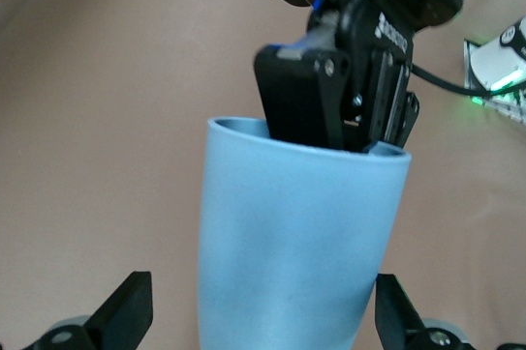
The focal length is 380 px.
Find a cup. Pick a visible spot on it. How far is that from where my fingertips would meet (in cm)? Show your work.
Where the fingertips would meet: pixel (264, 280), depth ≈ 16.4 cm
Cup: pixel (298, 217), depth ≈ 13.2 cm
Ahead = object depth − fingertip depth = 13.2 − 16.4 = -3.2 cm
Right of the fingertips ≈ 1.4 cm
Down from the fingertips ≈ -3.5 cm
Total distance = √(ahead² + right² + down²) = √((-3.2)² + 1.4² + (-3.5)²) = 4.9 cm
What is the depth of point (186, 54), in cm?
67.2
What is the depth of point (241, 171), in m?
0.136
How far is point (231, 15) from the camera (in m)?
0.743
